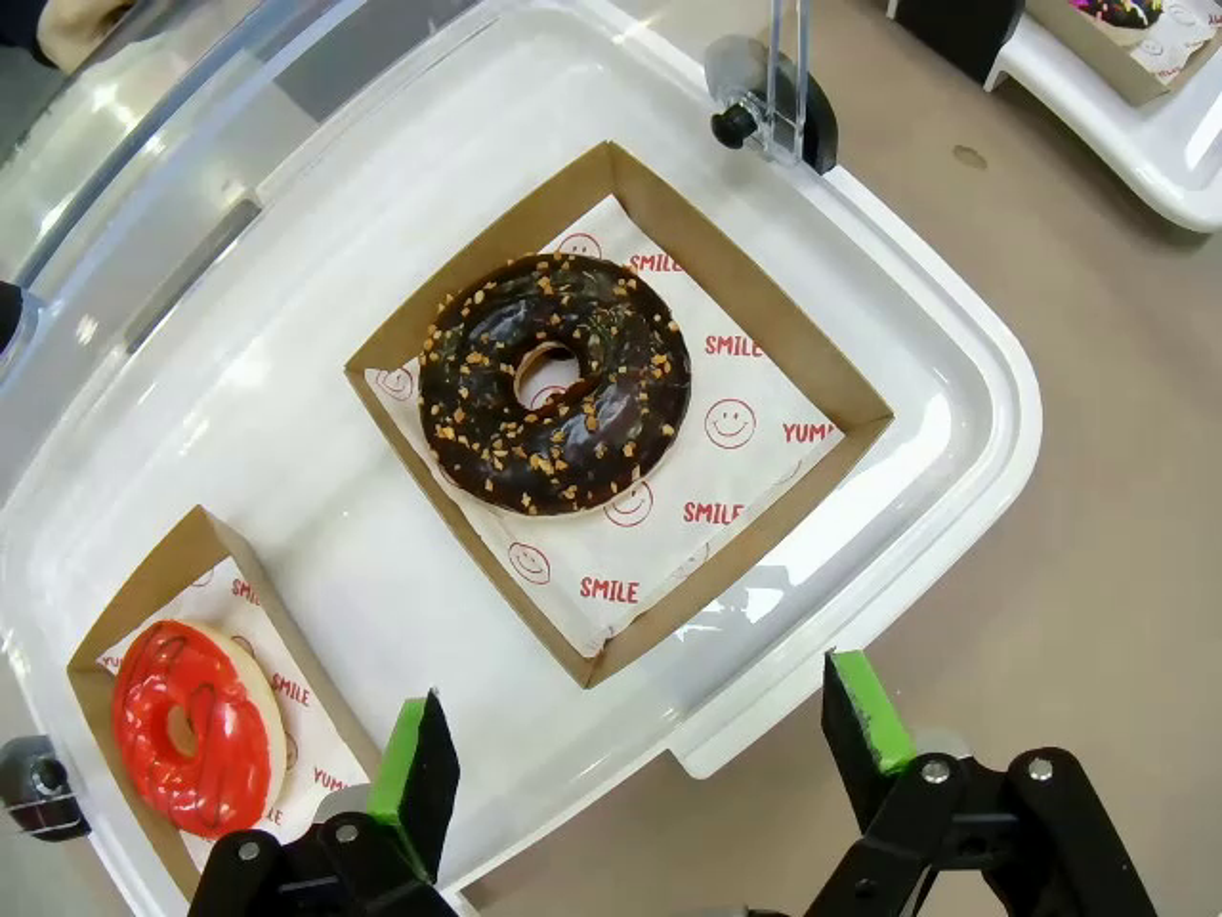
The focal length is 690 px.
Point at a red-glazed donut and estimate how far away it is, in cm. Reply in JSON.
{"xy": [214, 791], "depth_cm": 22.1}
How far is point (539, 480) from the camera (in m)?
0.213
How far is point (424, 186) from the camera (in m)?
0.279
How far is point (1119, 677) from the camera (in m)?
0.209
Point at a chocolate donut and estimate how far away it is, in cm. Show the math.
Pixel: (562, 457)
Edge pixels: (424, 426), (682, 341)
Apparent size = √((682 − 424)² + (426 − 341)²) = 272 px
True size ≈ 8.9 cm
Depth = focal length × true size ÷ apparent size = 690 × 8.9 ÷ 272 = 22.6 cm
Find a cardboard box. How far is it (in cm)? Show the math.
Pixel: (808, 358)
Edge pixels: (468, 246), (751, 564)
Apparent size = √((751 − 468)² + (564 − 246)²) = 426 px
True size ≈ 14.9 cm
Depth = focal length × true size ÷ apparent size = 690 × 14.9 ÷ 426 = 24.1 cm
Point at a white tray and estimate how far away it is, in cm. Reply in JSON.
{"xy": [231, 415], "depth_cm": 27.7}
